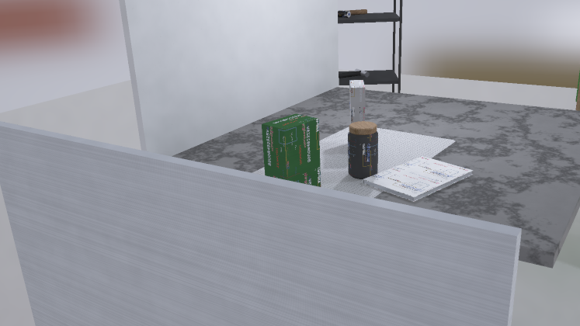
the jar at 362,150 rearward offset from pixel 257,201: 1.6 feet
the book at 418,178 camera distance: 4.1 feet
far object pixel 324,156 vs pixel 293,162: pixel 324,156
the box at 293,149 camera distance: 3.7 feet
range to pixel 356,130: 4.1 feet
